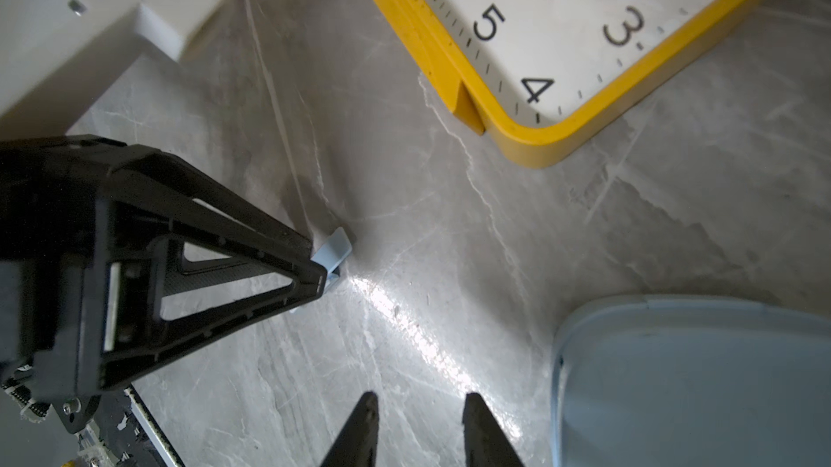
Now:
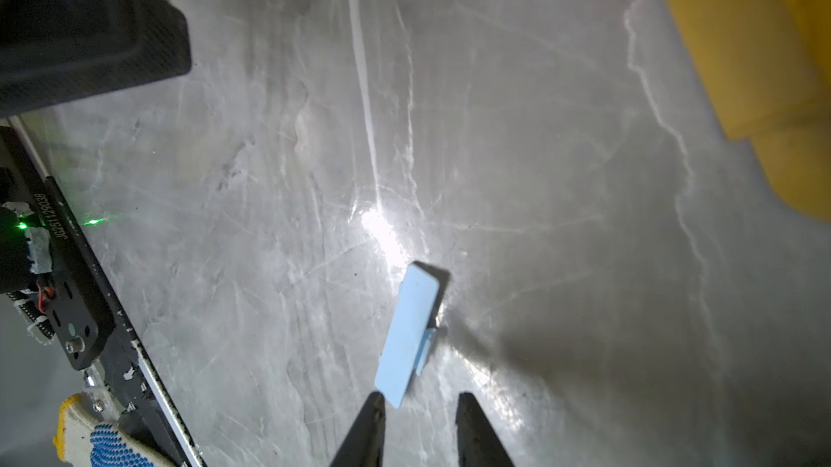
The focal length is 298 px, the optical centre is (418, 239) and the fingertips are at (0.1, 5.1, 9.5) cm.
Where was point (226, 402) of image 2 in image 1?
[211, 417]
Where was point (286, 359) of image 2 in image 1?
[256, 358]
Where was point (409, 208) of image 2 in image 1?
[326, 216]
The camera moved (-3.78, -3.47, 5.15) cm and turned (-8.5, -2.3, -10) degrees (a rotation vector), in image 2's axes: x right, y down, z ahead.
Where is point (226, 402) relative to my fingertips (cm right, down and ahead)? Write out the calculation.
Same point in image 1: (211, 417)
Lens distortion: small
Corrected for the turn = (211, 417) rotated by (8.5, 2.3, 10) degrees = (219, 325)
Shift in y = 325 - 402 = -77 px
Pixels from centre = 325 - 239 = 86 px
Depth = (focal length · move down - pixels from centre · move ahead) / shift = (298 · (-3.47) - 86 · 5.15) / (-77) = (-1034.06 - 442.9) / (-77) = -1476.96 / (-77) = 19.2 cm
Right of the camera ≈ -12.5 cm
Down from the camera ≈ 9.9 cm
Offset = (right, down, depth) - fingertips = (-12.5, 9.9, 19.2) - (0.1, 5.1, 9.5) = (-12.6, 4.8, 9.7) cm
Would closing now pinch that exact spot? no
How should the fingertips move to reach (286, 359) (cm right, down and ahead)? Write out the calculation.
Same point in image 1: (256, 358)
Lens distortion: small
Corrected for the turn = (256, 358) rotated by (8.5, 2.3, 10) degrees = (264, 281)
Shift in y = 281 - 359 = -78 px
Pixels from centre = 281 - 239 = 42 px
Depth = (focal length · move down - pixels from centre · move ahead) / shift = (298 · (-3.47) - 42 · 5.15) / (-78) = (-1034.06 - 216.3) / (-78) = -1250.36 / (-78) = 16.0 cm
Right of the camera ≈ -7.1 cm
Down from the camera ≈ 6.0 cm
Offset = (right, down, depth) - fingertips = (-7.1, 6.0, 16.0) - (0.1, 5.1, 9.5) = (-7.2, 0.9, 6.5) cm
Would closing now pinch that exact spot? no
